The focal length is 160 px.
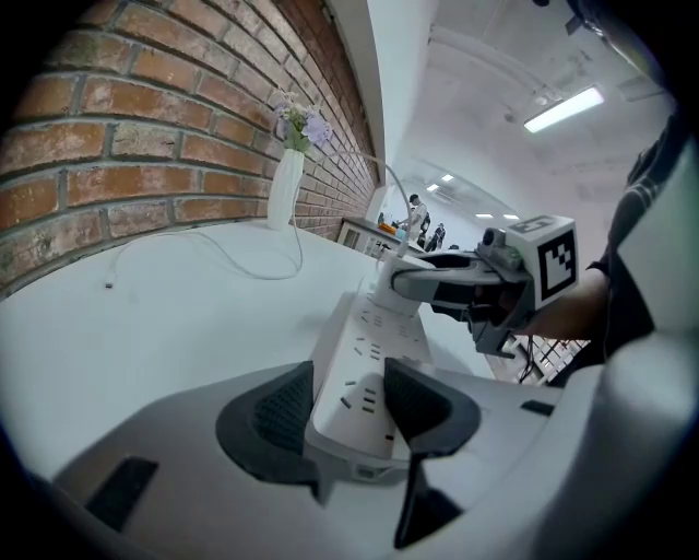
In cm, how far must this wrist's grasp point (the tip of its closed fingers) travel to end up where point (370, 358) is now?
0.8

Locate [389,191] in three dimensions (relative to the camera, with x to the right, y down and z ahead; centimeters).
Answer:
(75.1, -167.5, 286.0)

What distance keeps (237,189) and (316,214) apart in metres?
0.560

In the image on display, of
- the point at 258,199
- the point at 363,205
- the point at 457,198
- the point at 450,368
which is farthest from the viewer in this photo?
the point at 457,198

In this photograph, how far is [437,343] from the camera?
0.214 m

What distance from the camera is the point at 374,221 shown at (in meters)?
2.914

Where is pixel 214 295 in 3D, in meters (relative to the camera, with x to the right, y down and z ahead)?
(-0.148, 0.017, 0.152)

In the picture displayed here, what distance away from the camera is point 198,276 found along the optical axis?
16.4 centimetres

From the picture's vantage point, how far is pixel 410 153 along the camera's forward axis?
7.792 feet

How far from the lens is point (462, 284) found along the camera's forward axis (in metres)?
0.132

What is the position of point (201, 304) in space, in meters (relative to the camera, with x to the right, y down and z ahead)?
(-0.151, 0.024, 0.135)

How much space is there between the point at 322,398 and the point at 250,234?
1.225ft

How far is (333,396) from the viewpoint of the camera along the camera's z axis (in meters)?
0.086

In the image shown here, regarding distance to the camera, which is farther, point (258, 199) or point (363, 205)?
point (363, 205)

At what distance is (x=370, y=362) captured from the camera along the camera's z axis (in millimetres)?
109

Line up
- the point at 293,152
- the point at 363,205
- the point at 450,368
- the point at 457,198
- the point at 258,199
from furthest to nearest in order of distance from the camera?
the point at 457,198 → the point at 363,205 → the point at 258,199 → the point at 293,152 → the point at 450,368

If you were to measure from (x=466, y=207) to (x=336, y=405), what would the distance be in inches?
228.10

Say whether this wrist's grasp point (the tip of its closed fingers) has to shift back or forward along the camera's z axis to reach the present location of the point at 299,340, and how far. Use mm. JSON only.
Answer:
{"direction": "forward", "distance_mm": 39}

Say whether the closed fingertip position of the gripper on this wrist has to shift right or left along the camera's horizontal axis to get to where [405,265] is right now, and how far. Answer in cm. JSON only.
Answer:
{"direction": "right", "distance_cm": 5.0}

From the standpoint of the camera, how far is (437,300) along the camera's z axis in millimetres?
147

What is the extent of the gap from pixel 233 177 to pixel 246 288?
0.312 metres

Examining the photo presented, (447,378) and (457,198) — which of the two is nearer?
(447,378)

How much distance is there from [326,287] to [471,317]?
0.203 m

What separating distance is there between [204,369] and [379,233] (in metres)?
1.449

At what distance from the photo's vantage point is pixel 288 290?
0.698 ft

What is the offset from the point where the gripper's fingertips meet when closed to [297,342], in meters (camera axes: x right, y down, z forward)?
(-0.057, 0.005, 0.036)
